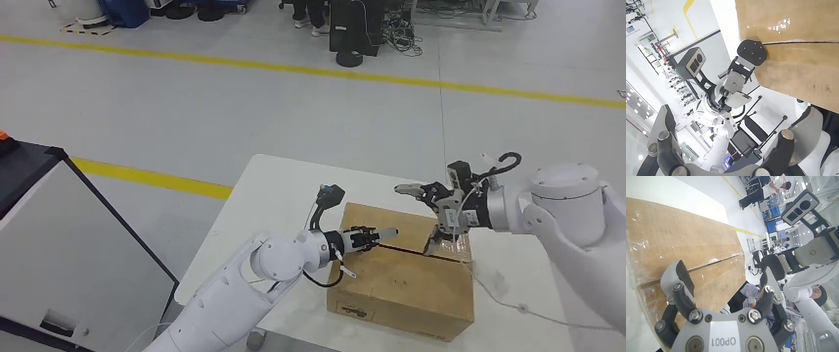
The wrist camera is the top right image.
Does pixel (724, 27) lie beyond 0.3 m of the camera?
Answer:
Yes
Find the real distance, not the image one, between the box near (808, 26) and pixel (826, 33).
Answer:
0.02 m
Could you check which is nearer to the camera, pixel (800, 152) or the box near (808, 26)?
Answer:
Pixel (800, 152)
